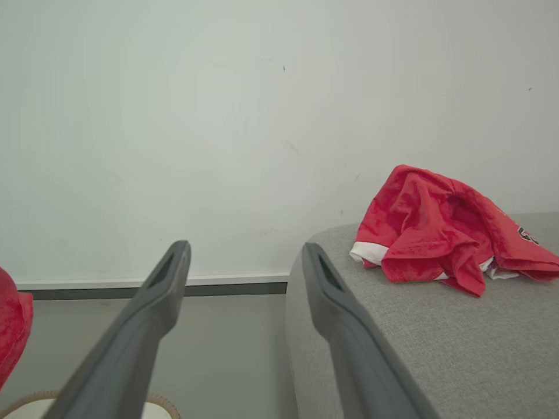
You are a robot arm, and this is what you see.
estimated width of the clothing located at (438, 234)	0.11 m
depth of the clothing located at (438, 234)	0.30 m
